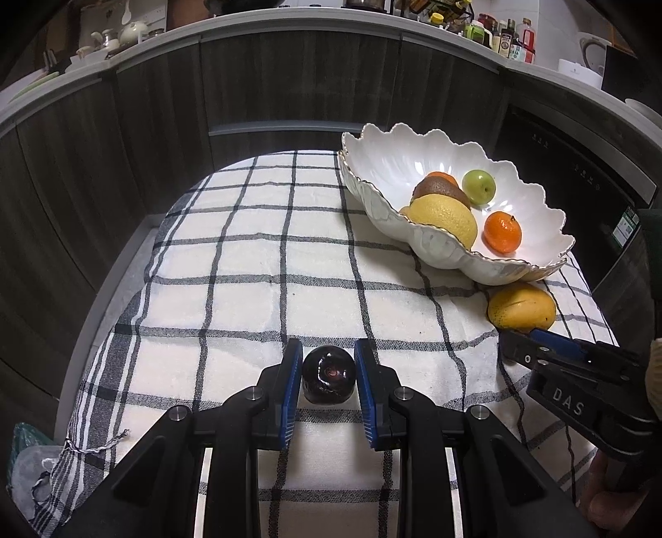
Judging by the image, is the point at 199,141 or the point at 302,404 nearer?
the point at 302,404

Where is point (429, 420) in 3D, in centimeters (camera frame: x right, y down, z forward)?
(2.9, 4.0, 6.1)

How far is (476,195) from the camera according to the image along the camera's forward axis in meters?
0.28

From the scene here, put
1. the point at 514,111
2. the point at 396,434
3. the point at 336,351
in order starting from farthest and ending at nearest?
the point at 514,111 > the point at 336,351 > the point at 396,434

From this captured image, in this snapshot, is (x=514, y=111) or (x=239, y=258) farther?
(x=514, y=111)

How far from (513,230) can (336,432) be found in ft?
0.83

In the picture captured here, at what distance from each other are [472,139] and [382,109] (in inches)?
13.76

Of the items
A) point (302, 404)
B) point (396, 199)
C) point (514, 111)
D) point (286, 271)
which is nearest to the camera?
point (302, 404)

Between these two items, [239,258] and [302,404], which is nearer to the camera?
[302,404]

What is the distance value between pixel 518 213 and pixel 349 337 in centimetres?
29.6

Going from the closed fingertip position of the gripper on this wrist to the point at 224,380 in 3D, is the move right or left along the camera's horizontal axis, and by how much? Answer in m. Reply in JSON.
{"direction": "left", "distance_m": 0.066}

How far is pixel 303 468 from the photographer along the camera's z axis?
4.47 inches

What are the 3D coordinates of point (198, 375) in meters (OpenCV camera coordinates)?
(-0.085, 0.061, 0.143)

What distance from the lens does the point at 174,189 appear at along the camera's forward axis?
82.3 cm

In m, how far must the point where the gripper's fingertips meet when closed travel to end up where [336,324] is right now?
0.05

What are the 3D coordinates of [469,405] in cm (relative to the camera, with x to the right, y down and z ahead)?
(9.8, 8.5, 14.1)

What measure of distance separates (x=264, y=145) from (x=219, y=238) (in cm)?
66.0

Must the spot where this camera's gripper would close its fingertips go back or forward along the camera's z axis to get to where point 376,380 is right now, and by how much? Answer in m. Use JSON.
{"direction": "back", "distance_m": 0.048}

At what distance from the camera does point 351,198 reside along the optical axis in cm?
29.1

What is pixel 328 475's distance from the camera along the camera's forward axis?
112mm

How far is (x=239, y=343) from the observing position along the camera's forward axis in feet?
0.53

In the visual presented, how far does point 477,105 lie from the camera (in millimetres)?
592

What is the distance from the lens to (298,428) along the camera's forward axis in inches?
5.10

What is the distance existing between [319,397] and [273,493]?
0.223 feet

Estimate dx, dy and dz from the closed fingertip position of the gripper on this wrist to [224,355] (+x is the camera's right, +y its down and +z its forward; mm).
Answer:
(-69, 14, 25)

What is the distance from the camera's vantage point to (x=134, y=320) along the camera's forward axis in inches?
6.33

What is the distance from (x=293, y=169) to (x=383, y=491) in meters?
0.37
